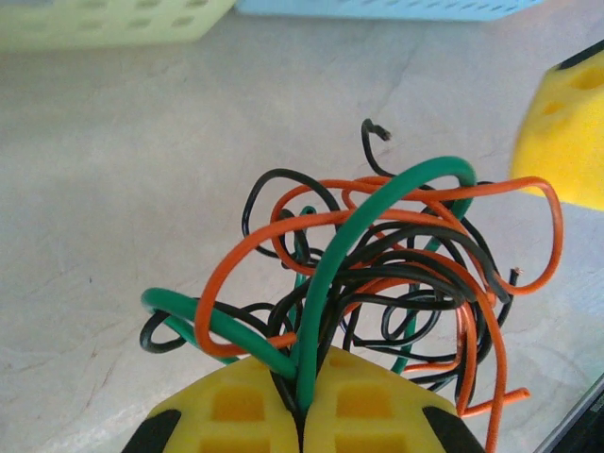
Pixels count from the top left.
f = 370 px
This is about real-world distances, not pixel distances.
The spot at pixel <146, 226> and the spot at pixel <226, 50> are 8.2 cm apart.
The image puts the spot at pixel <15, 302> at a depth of 12.4 cm.
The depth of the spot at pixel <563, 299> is 33.0 cm.
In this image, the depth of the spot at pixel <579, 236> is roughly 34.1 cm.
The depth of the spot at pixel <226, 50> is 15.8 cm.
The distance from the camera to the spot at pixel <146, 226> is 14.5 cm.
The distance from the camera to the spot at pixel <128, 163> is 14.0 cm.
